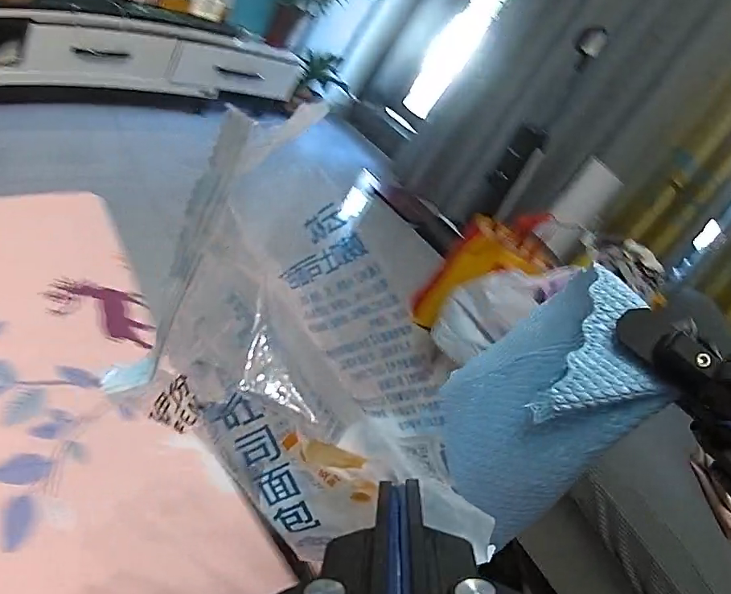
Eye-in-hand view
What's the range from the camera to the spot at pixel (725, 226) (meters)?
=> 1.46 metres.
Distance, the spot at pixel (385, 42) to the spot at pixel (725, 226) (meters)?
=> 2.02 metres.
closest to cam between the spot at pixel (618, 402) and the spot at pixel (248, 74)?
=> The spot at pixel (618, 402).
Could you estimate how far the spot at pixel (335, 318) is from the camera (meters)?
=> 0.14 metres.
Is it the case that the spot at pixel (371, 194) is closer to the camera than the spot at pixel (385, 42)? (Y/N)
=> Y.
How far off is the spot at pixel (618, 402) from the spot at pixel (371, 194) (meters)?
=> 2.01 metres.
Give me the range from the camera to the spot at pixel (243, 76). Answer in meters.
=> 1.94 metres.
